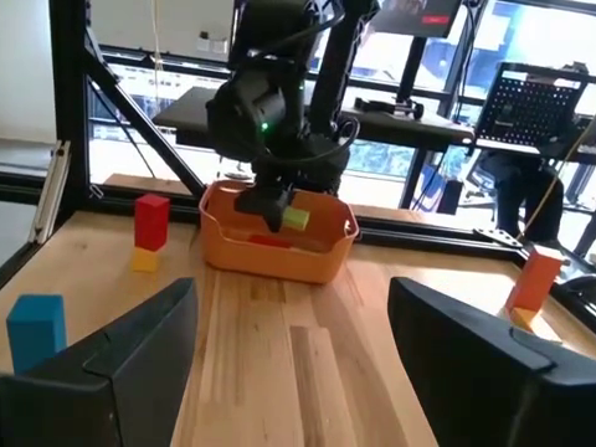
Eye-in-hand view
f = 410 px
Q: If some code reports x(the blue block at (35, 320)) > x(the red block at (150, 216)) for this photo, which way across the image, right or left, does its x-axis run?
A: right
B: left
A: B
Q: If a robot cleared objects in order of distance from the camera, farthest first, would the blue block at (35, 320) be cleared before the red block at (150, 216)?
A: no
B: yes
A: A
Q: Which side of the photo, top or bottom, should a crop start from so that the blue block at (35, 320) disappears before the red block at (150, 216)?
A: bottom
B: top
A: A
Q: With the photo rotated by two full turns, is the red block at (150, 216) to the left or right of the blue block at (35, 320)?
A: right
B: left
A: A
